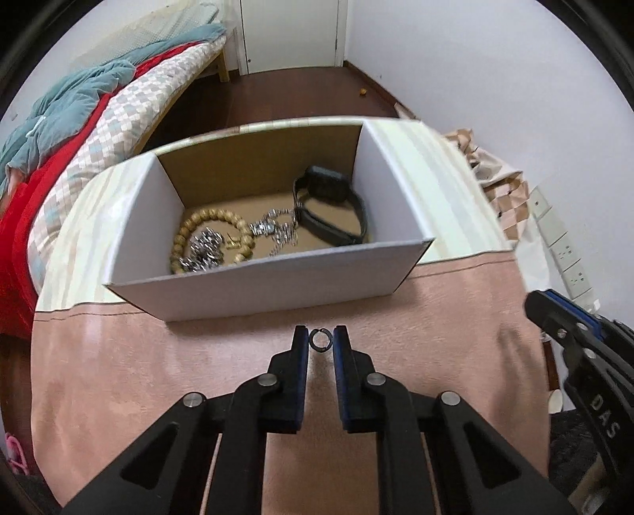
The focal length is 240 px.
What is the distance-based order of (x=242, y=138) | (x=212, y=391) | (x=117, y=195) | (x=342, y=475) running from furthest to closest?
(x=117, y=195) → (x=242, y=138) → (x=212, y=391) → (x=342, y=475)

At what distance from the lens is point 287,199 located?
8.22 inches

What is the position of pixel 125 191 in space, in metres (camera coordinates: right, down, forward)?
(-0.244, -0.097, 0.221)

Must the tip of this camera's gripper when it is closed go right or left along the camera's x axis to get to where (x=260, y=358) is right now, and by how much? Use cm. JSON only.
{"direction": "left", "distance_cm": 3.8}

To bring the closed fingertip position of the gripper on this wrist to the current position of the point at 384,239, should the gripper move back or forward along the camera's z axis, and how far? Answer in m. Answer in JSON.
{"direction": "forward", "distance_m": 0.033}

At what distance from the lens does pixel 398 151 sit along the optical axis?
0.829 ft

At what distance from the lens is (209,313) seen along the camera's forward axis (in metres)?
0.148

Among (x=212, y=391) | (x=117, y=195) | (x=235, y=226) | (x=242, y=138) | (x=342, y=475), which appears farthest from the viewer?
(x=117, y=195)

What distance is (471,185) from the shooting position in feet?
0.775

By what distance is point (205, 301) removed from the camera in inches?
5.07

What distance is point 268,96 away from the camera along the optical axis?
1.247 m

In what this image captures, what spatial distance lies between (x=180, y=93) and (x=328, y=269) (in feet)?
3.295

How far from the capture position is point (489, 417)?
0.124 metres

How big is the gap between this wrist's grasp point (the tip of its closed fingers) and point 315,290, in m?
0.024

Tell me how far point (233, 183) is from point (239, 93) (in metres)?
1.659

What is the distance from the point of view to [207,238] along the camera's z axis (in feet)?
0.603

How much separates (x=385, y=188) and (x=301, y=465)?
0.612ft

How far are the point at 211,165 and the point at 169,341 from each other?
0.142 metres

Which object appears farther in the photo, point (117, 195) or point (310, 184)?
point (117, 195)

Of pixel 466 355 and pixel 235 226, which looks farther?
pixel 235 226

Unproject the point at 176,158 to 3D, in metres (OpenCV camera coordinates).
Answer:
(-0.116, -0.089, 0.156)

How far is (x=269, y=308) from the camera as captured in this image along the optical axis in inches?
6.05

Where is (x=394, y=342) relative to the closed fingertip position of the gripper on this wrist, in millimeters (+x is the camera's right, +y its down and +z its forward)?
(52, 16, 24)

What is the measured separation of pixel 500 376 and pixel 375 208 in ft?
0.552

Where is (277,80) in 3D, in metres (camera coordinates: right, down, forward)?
(-0.314, -1.422, 1.412)

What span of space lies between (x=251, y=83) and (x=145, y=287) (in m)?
1.968

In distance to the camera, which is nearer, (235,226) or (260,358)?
(260,358)
